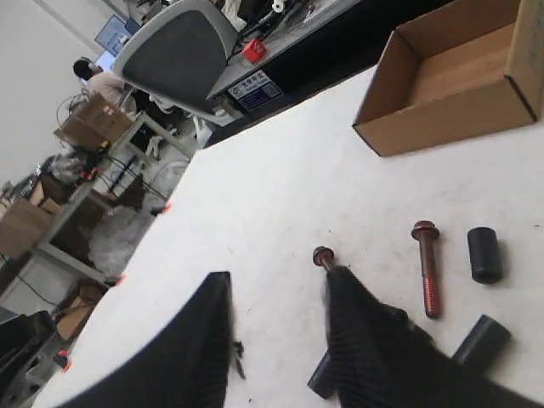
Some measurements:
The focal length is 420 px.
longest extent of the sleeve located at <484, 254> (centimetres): 4.0
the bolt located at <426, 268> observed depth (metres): 0.315
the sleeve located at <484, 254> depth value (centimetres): 28.1
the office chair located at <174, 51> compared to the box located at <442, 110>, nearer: box
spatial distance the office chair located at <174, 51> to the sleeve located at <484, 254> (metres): 1.068
